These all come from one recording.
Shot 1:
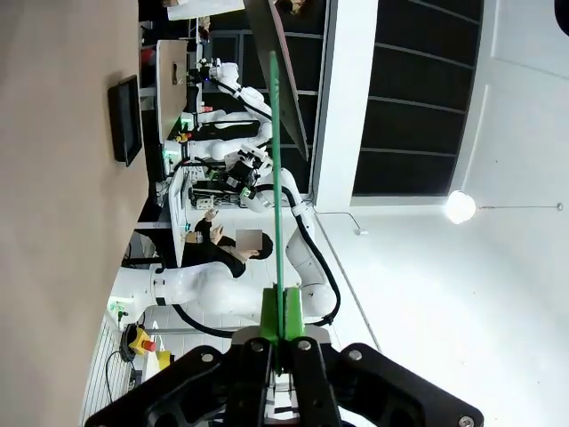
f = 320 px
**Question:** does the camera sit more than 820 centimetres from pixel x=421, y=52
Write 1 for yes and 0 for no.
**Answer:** 0

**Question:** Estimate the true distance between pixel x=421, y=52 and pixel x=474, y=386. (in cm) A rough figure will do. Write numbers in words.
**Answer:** Four hundred sixty-four centimetres

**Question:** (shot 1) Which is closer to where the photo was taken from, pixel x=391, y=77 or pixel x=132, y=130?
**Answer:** Pixel x=132, y=130

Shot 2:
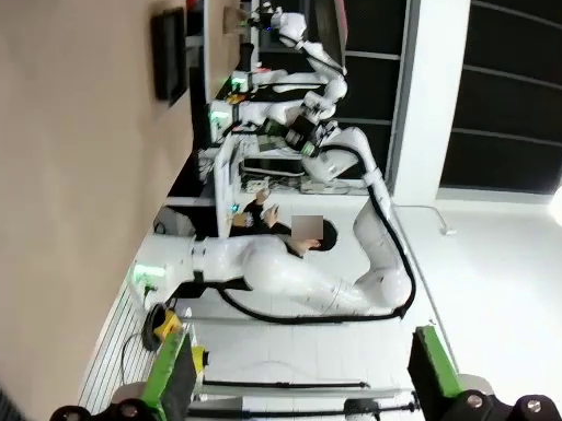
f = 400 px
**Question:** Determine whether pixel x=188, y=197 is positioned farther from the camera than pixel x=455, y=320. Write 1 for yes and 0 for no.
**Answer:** 0

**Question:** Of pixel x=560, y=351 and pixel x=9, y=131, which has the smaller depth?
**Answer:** Pixel x=9, y=131

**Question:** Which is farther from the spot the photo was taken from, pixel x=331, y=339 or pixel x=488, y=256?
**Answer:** Pixel x=488, y=256

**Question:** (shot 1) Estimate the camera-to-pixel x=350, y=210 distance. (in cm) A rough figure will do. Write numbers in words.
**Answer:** Five hundred forty-five centimetres

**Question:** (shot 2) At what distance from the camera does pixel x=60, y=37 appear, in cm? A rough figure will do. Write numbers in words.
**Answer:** Thirty-five centimetres

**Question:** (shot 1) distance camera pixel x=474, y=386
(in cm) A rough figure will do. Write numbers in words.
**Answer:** Two hundred fifty-six centimetres

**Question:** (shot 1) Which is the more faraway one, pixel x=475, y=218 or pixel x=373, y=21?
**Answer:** Pixel x=475, y=218

